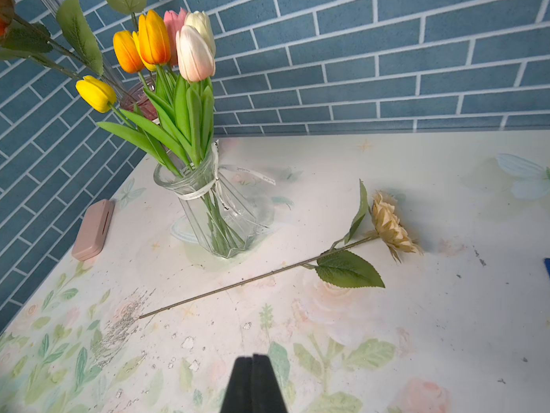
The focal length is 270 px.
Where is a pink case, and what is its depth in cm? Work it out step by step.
Pixel: (90, 238)
Edge pixels: (82, 260), (105, 199)
Size in pixels = √((105 − 82)² + (260 − 199)²) = 65 px
Physical size ≈ 15.7 cm
Depth = focal length × physical size ÷ size in pixels = 270 × 15.7 ÷ 65 = 65.2 cm
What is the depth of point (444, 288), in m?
0.330
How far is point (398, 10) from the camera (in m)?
0.389
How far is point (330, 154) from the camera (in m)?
0.539
